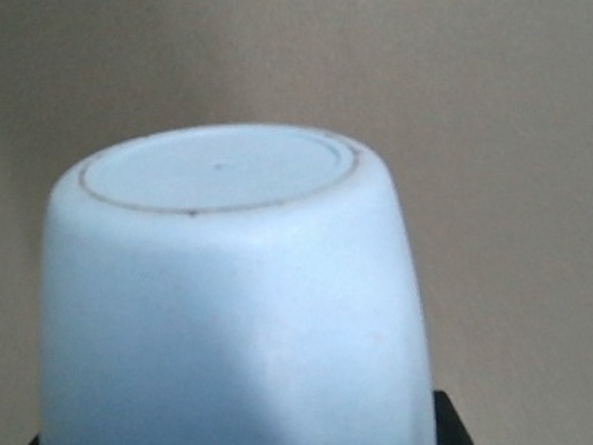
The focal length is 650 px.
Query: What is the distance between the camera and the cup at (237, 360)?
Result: 106 mm.
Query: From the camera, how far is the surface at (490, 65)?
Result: 276 mm.
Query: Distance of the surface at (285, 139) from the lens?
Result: 140 mm.
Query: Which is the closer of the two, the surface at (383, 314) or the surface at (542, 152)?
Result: The surface at (383, 314).
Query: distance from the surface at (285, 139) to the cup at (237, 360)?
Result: 53 mm.
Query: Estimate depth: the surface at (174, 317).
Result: 105 mm.
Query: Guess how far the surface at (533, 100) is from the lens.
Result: 280 mm.
